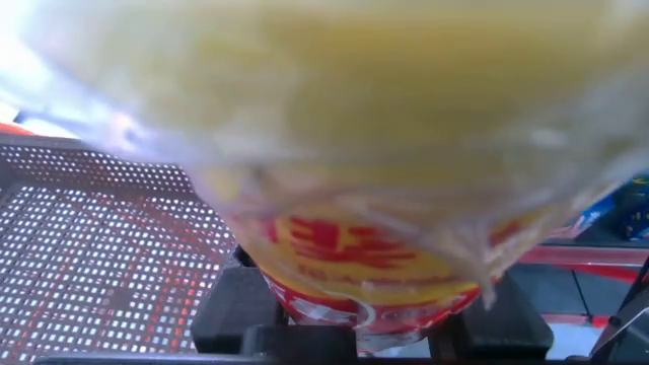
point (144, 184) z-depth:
0.419 meters.
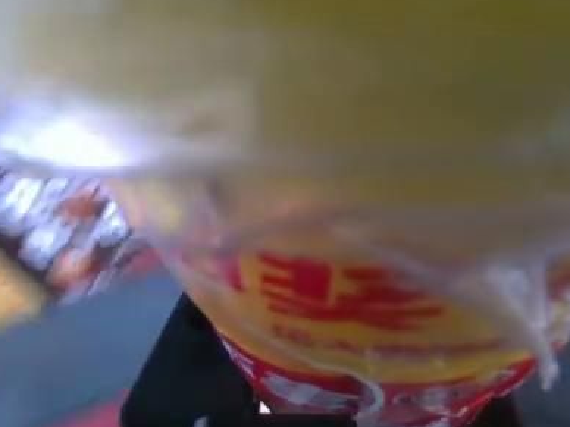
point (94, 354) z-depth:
0.275 meters.
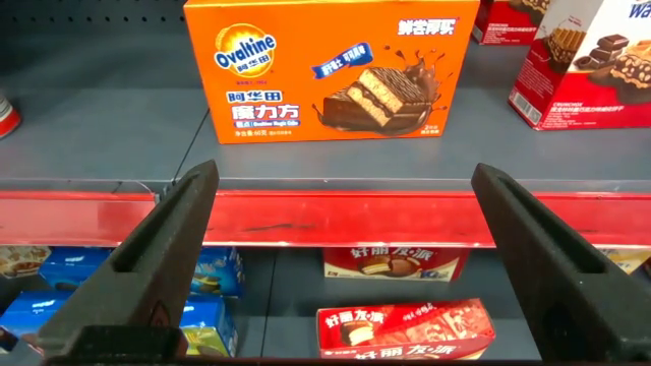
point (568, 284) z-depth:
0.074 meters.
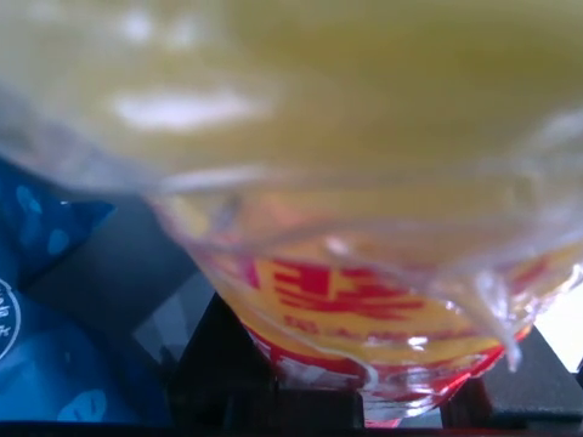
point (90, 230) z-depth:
0.298 meters.
